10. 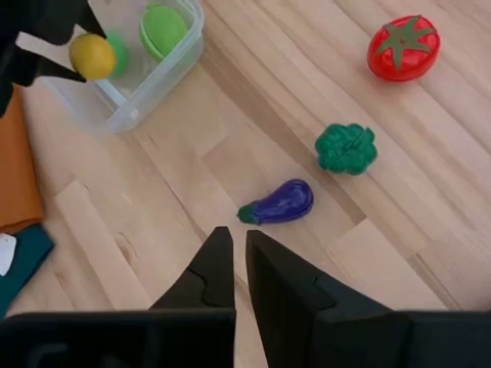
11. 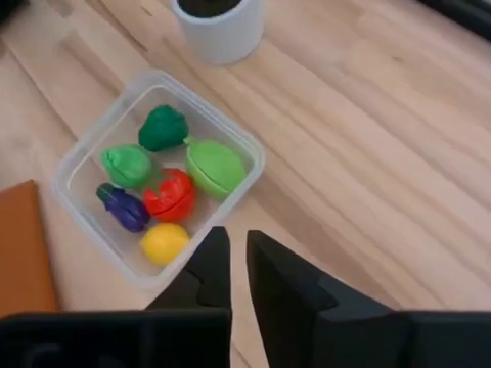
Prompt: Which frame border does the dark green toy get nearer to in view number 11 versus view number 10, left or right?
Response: left

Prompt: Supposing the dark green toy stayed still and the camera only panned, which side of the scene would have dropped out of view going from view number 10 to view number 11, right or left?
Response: left

